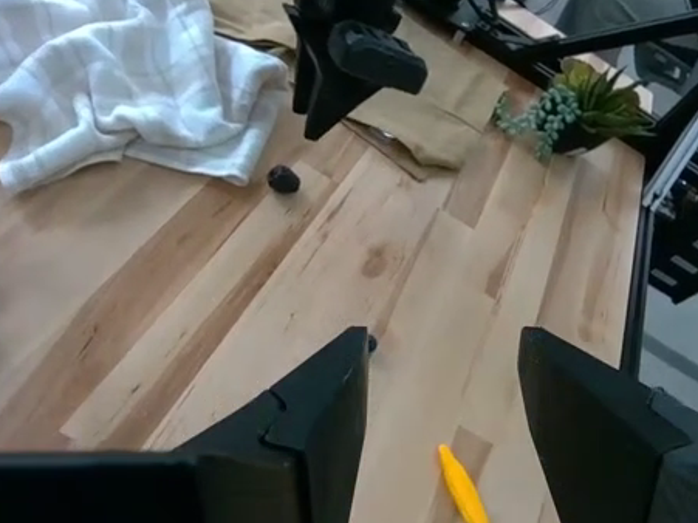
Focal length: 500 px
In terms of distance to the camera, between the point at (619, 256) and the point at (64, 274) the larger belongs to the point at (619, 256).
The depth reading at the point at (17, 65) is 40.2 cm.
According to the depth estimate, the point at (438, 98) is 59.0 cm from the camera.
